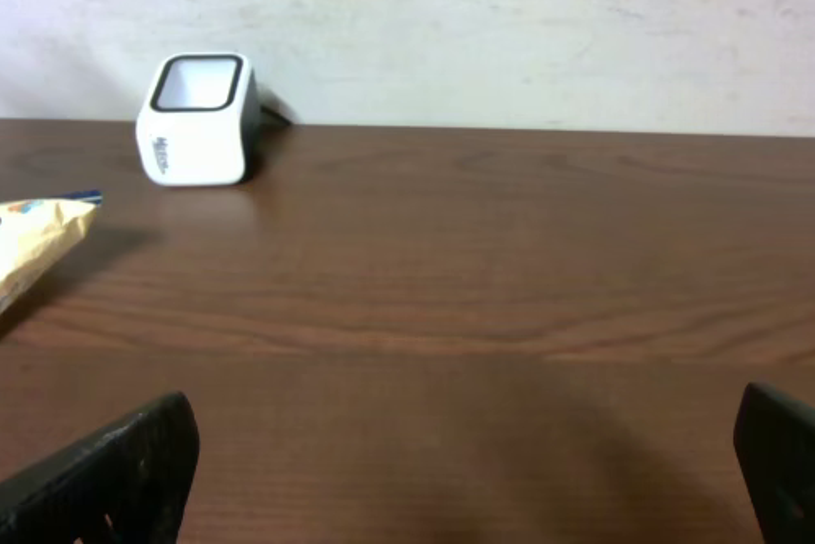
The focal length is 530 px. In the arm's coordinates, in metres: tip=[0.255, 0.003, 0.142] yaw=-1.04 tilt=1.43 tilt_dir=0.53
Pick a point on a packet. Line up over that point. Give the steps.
Packet: at (7, 239)
Spot straight below the gripper: below the image
Gap right in the image ≈ -0.280 m
Gap up in the image ≈ 0.212 m
Image right, in the arm's axes = (cos(yaw), sin(yaw)) = (cos(-1.04), sin(-1.04)) = (0.506, -0.862)
Image up, in the arm's axes = (-sin(yaw), cos(yaw)) = (0.862, 0.506)
Move = gap right * image right + gap up * image up = -0.280 * (0.506, -0.862) + 0.212 * (0.862, 0.506) = (0.041, 0.349) m
New position = tip + move = (0.255, 0.003) + (0.041, 0.349) = (0.296, 0.352) m
Length of the move = sqrt(0.041^2 + 0.349^2) = 0.351 m
Lined up to begin with (within 0.02 m)? 0.351 >= 0.02, so no
